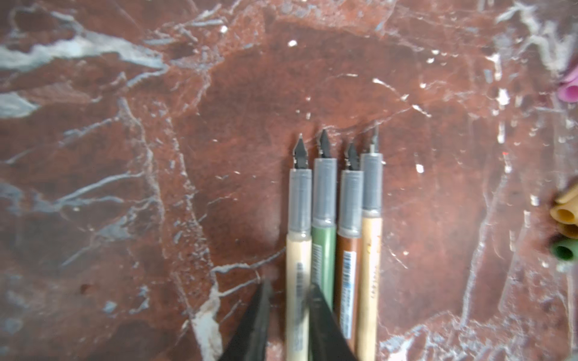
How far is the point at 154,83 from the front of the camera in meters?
0.081

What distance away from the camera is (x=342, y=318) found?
105mm

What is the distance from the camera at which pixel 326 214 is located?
0.097 meters

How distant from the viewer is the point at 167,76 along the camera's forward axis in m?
0.082

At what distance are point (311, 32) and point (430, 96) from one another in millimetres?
80

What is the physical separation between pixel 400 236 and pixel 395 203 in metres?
0.020

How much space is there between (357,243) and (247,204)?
58 mm

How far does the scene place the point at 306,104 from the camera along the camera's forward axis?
0.100 metres

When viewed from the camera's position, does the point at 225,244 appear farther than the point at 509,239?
No

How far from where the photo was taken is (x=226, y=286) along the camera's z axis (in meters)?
0.095

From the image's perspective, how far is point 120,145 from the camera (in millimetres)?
80

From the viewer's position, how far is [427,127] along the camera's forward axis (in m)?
0.122

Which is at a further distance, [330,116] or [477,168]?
[477,168]

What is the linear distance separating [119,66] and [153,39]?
0.053 ft

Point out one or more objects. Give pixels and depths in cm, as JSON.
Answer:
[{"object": "marble table", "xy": [125, 156], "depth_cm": 8.0}, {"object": "gold-tan pen", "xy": [370, 265], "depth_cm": 10.6}, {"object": "brown pen", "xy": [348, 265], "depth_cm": 10.2}, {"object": "green pen", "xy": [324, 250], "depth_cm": 9.8}, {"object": "cream pen", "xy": [299, 250], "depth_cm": 9.4}]

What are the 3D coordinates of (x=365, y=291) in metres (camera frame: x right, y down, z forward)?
(0.041, 0.055, 0.107)

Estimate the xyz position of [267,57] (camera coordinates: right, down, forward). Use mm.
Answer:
(-9, -52, 93)

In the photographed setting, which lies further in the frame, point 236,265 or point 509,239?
point 509,239
